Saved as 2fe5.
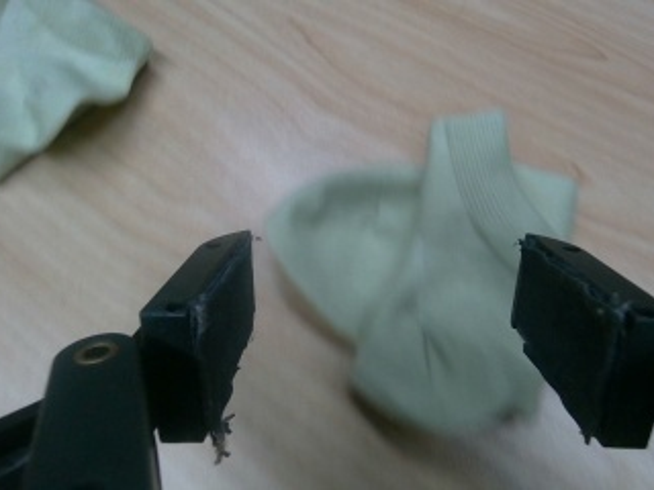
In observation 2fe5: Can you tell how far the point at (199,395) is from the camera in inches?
roughly 2.7 inches
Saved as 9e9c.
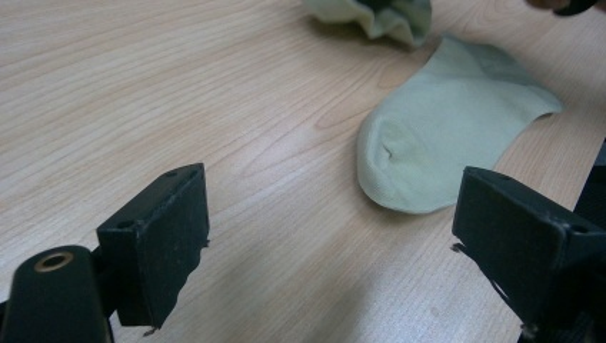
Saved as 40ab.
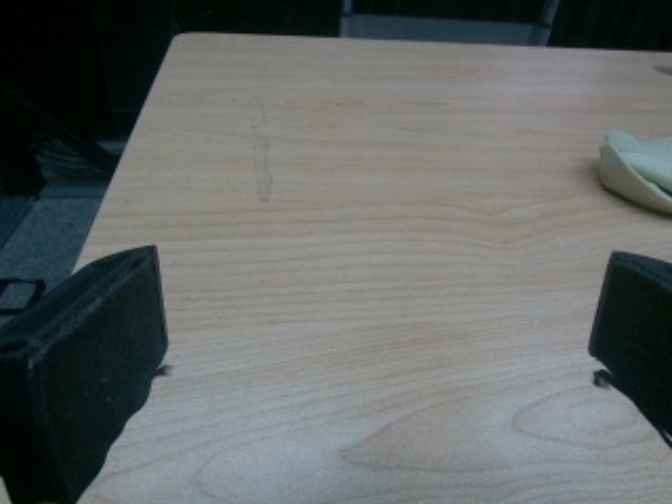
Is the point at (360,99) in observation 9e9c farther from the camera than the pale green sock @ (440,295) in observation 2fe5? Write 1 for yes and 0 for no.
1
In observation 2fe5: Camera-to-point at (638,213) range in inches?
roughly 6.0 inches
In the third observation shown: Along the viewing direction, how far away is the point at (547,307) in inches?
roughly 7.6 inches
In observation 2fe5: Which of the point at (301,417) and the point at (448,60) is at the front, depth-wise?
the point at (301,417)
